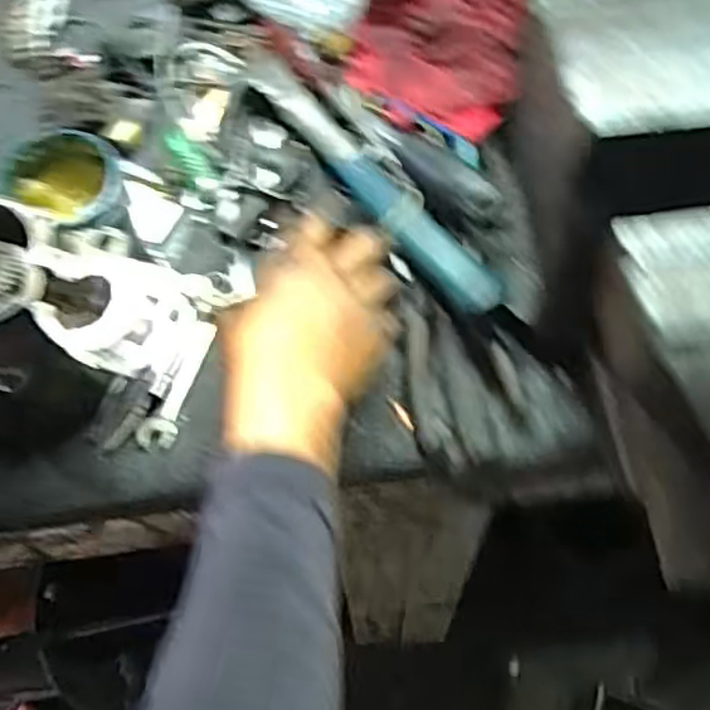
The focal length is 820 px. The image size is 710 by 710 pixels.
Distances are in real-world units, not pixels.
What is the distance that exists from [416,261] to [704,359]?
0.930 feet

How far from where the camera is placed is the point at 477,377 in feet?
1.955

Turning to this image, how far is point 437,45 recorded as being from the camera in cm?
65.2

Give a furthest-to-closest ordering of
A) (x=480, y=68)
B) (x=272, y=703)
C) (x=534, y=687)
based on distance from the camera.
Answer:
(x=534, y=687), (x=480, y=68), (x=272, y=703)

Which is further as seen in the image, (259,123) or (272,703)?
(259,123)

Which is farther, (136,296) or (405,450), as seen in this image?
(405,450)

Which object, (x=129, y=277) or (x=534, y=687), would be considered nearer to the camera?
(x=129, y=277)

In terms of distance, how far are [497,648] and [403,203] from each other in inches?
37.17

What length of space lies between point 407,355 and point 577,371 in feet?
0.410

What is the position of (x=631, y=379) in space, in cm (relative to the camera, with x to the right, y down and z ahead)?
(11.8, 1.0, 35.4)

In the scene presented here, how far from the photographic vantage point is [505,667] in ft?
4.318

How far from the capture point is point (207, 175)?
0.693 metres

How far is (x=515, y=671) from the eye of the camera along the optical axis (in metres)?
1.309

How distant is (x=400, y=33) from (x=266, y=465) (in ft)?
1.424

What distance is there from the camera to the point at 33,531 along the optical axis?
23.85 inches

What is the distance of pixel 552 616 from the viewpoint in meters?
1.308

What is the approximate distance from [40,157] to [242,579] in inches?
15.88

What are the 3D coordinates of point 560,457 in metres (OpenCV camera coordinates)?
(0.146, 0.072, 0.590)

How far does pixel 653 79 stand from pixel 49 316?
0.335 meters

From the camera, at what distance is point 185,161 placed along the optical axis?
0.696 metres

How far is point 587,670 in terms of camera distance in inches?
49.97

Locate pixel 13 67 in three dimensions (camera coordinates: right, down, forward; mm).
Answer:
(-325, -274, 764)

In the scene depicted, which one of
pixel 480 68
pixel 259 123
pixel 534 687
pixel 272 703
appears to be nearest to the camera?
pixel 272 703
